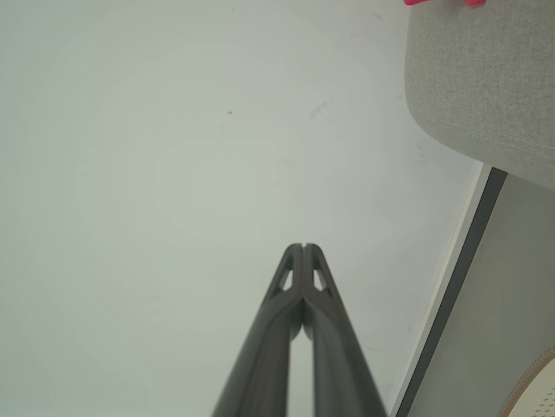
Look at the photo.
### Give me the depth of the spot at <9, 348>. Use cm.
roughly 79.6 centimeters

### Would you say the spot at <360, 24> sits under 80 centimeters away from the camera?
yes

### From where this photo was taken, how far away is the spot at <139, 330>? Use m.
roughly 0.768 meters

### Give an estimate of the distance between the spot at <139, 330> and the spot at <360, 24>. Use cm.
roughly 85.7 centimeters

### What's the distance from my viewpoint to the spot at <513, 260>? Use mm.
roughly 562 millimeters

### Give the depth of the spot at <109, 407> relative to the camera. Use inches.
roughly 35.0 inches

